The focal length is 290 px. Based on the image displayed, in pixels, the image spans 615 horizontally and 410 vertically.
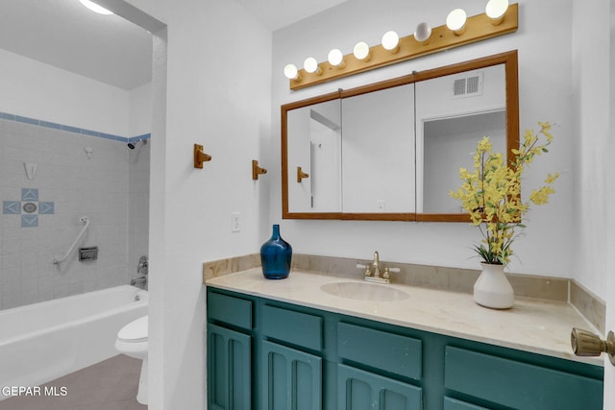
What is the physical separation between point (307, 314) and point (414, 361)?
1.41 feet

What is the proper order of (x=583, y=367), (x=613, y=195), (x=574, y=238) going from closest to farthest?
1. (x=613, y=195)
2. (x=583, y=367)
3. (x=574, y=238)

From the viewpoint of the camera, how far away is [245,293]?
1335 millimetres

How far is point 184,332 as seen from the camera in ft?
4.52

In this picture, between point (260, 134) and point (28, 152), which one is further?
point (28, 152)

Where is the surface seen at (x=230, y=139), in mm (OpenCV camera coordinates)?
(-443, -374, 1644)

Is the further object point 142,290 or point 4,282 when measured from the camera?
point 142,290

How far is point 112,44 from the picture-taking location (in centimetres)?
225

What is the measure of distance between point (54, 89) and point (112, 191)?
1029 mm

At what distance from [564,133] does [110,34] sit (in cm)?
283

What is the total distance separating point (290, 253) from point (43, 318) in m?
2.44

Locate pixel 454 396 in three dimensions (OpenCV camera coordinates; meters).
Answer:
(0.46, 0.59, 0.89)

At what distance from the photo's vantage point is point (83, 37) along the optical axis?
84.7 inches

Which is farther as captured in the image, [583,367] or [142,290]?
[142,290]

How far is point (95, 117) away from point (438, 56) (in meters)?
3.15

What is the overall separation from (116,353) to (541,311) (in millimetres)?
2947

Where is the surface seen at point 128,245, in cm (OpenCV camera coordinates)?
(-196, 44, 314)

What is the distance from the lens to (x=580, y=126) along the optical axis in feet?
3.43

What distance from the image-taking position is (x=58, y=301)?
102 inches

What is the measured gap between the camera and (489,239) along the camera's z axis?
43.6 inches

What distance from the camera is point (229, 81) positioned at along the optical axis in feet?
5.39

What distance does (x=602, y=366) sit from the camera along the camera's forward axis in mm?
720

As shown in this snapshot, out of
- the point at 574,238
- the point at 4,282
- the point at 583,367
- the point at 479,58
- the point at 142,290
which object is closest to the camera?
the point at 583,367
